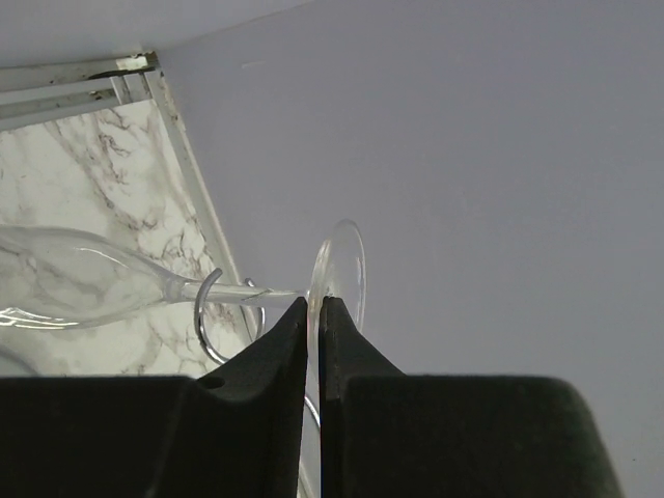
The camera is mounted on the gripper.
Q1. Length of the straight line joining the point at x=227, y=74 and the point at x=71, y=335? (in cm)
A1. 30.7 cm.

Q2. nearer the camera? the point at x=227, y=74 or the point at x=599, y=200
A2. The point at x=599, y=200.

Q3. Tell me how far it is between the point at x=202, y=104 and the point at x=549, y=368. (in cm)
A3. 51.4 cm.

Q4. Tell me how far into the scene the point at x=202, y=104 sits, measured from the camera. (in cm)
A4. 47.5 cm.

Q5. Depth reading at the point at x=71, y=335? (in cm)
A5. 35.3 cm.

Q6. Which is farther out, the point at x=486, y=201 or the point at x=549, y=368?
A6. The point at x=549, y=368.

